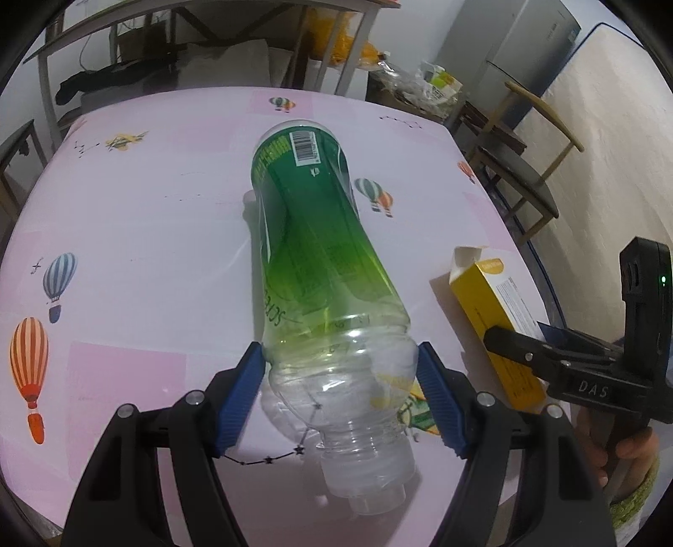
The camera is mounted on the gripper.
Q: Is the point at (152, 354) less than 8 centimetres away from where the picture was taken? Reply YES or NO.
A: NO.
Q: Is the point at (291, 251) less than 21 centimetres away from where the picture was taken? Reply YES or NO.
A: YES.
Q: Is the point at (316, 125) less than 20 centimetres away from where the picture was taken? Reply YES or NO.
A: YES.
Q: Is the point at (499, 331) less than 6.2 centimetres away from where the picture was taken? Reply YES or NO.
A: NO.
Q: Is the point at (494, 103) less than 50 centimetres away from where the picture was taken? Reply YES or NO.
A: NO.
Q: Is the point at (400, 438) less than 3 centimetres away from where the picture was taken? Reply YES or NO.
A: NO.
